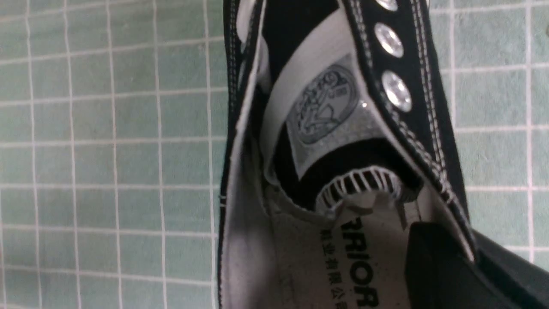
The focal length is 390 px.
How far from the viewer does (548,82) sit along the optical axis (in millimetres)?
251

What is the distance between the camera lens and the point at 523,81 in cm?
25.6

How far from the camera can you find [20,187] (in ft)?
1.337

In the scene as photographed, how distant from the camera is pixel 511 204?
262 mm

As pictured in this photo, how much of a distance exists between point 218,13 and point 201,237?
0.191 meters

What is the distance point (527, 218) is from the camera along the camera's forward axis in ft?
0.851

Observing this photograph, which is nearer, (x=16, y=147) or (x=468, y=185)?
(x=468, y=185)

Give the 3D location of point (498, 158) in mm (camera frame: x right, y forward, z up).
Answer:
(150, 263, 0)

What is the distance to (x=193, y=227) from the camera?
0.343 metres

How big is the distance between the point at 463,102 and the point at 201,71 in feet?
0.672

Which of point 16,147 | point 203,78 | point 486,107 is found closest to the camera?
point 486,107

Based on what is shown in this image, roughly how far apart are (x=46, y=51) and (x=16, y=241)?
0.203 metres

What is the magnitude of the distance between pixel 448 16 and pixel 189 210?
0.831 feet

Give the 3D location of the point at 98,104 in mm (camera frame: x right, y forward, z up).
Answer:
(-167, 369, 50)

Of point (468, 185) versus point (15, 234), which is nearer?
point (468, 185)

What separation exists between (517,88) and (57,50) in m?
0.397

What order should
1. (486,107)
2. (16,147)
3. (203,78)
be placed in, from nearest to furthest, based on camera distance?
(486,107) → (203,78) → (16,147)

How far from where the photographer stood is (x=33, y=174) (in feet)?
1.314

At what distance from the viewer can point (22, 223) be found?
409 mm

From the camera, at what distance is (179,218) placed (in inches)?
13.66

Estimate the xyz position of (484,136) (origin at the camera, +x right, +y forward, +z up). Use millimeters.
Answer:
(142, 265, 14)

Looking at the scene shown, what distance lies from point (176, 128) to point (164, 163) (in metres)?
0.034

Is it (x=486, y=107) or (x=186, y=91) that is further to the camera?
(x=186, y=91)
